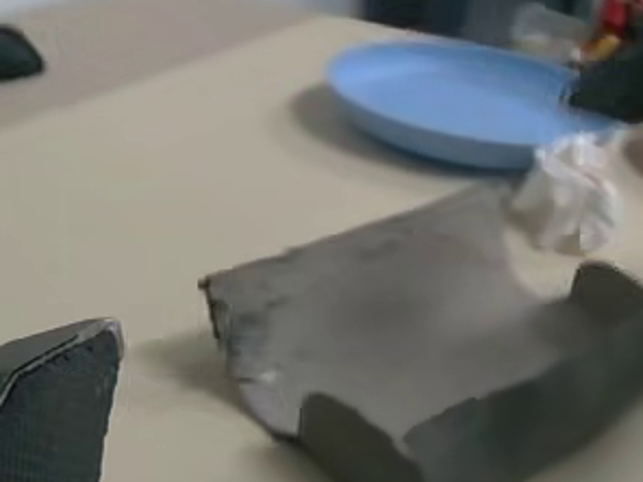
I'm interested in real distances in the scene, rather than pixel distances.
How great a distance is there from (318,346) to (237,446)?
0.195 ft

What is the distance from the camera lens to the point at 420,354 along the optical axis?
1.099ft

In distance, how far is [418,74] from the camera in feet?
2.13

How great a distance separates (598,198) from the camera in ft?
1.38

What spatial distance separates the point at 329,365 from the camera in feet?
1.05

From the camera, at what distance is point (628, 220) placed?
0.47 m

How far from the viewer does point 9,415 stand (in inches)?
2.88

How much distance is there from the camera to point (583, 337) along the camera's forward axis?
0.35 meters

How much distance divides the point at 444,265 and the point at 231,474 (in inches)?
5.67

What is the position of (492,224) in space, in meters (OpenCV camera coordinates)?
(0.077, -0.007, 0.389)

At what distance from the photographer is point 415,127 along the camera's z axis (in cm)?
49.5

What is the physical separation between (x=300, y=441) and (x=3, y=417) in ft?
0.69

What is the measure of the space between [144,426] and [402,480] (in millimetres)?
93

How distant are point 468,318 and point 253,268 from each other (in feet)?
0.34

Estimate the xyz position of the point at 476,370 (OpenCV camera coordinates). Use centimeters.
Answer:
(6.0, 5.0, 32.8)

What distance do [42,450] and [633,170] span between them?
0.51m

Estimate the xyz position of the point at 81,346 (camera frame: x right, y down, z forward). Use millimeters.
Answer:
(-26, 11, 92)

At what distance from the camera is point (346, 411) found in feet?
0.84
